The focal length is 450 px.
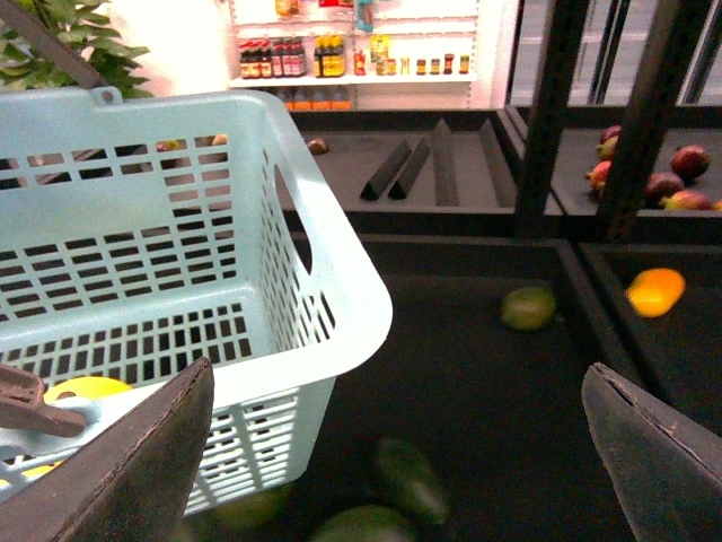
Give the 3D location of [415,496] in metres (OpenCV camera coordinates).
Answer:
(0.052, 0.210, 0.427)

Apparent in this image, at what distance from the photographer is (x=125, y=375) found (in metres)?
0.385

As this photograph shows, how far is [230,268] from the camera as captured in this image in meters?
0.444

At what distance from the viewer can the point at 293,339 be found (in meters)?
0.339

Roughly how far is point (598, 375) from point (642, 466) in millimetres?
20

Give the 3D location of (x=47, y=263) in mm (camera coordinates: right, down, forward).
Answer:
(-275, -11, 390)

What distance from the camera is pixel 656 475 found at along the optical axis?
7.8 centimetres

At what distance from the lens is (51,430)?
0.144 m

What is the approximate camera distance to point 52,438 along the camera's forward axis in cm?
15.0

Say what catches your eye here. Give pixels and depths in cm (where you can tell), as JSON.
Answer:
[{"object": "basket", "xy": [169, 226]}, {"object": "green fruit", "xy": [528, 308], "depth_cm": 69.8}, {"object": "orange fruit", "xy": [654, 289], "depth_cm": 72.9}]

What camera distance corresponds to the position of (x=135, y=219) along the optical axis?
38.5 centimetres

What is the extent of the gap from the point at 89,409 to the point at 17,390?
0.022 meters

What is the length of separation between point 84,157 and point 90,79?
0.208ft

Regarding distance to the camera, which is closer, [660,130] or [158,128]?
[158,128]

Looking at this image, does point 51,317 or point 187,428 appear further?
point 51,317

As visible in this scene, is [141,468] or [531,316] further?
[531,316]

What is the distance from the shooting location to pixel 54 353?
395 millimetres

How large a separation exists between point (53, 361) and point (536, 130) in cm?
72.5
